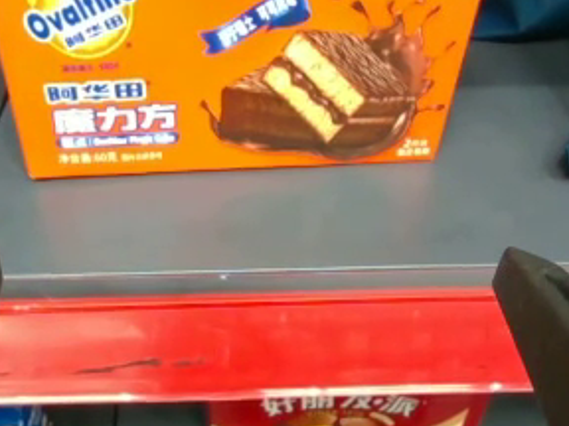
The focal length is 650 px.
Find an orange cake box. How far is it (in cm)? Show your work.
Location: (224, 50)
Endpoints: (0, 54), (463, 54)
Apparent size = 463 - 0 = 463 px
Physical size: about 17.6 cm
Depth = focal length * physical size / apparent size = 650 * 17.6 / 463 = 24.7 cm
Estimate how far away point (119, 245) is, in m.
0.248
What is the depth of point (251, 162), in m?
0.277
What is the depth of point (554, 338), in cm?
10.3
